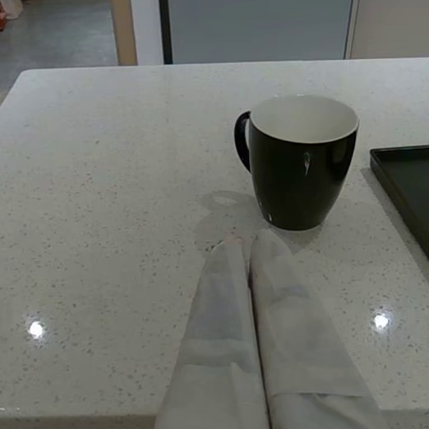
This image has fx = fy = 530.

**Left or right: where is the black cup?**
right

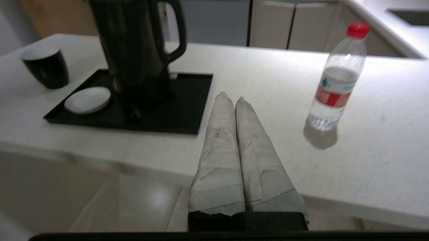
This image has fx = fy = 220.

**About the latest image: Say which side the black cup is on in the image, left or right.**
left

